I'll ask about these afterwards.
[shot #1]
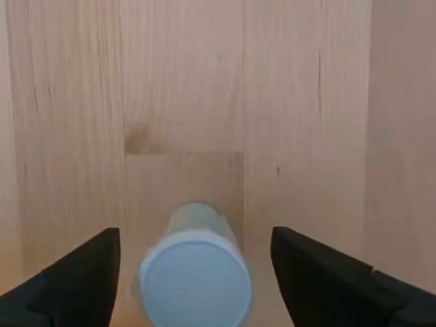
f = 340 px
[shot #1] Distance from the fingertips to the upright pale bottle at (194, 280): 4 cm.
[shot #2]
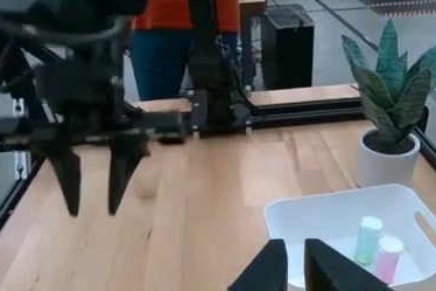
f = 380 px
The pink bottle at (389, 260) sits 43 cm from the camera.
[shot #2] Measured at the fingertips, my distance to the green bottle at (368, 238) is 37 cm.
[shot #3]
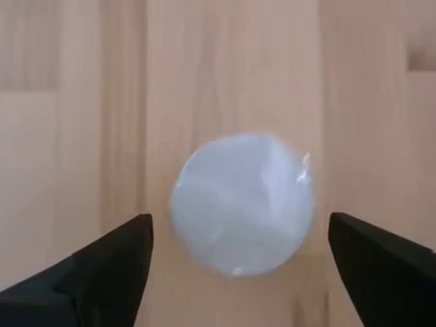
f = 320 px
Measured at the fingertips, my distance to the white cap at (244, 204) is 2 cm.
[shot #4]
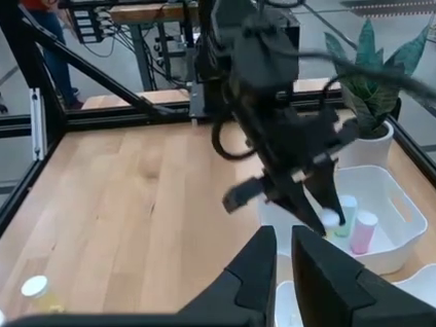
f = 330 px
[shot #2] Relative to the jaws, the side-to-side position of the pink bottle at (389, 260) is 13 cm right.
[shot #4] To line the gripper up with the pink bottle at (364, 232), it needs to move 13 cm right.
